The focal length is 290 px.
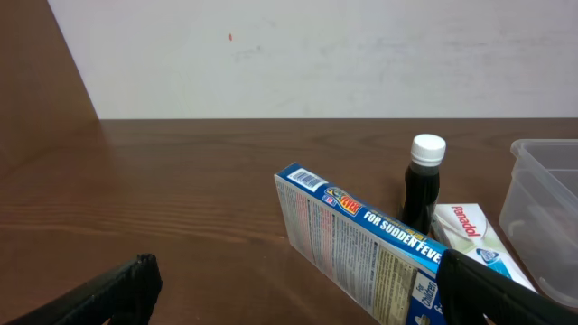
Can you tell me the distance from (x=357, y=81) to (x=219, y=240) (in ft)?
1.297

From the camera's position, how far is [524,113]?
55.8 centimetres

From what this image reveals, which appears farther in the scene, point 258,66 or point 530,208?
point 258,66

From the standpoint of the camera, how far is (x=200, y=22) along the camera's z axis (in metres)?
0.538

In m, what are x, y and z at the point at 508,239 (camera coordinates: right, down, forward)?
(0.232, 0.082, 0.311)

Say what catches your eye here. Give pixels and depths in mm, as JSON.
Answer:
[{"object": "white wall", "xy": [316, 54], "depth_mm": 546}, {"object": "white box", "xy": [470, 229], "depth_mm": 288}, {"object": "dark bottle", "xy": [422, 190], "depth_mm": 290}, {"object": "container", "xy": [546, 212], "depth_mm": 246}, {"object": "blue box", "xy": [361, 244], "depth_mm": 213}]

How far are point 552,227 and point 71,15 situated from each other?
788mm

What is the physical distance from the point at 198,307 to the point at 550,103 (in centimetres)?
68.0

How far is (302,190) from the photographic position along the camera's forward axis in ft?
0.796

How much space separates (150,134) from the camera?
1.945 feet

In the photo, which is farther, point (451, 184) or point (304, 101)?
point (304, 101)

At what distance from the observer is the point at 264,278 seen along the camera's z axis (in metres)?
0.289

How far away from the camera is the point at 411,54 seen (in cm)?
52.6

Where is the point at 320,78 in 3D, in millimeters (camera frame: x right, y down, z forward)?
(56, -163, 569)

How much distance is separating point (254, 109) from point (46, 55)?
405 millimetres

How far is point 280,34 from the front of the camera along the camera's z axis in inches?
21.06

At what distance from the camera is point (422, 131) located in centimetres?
53.8
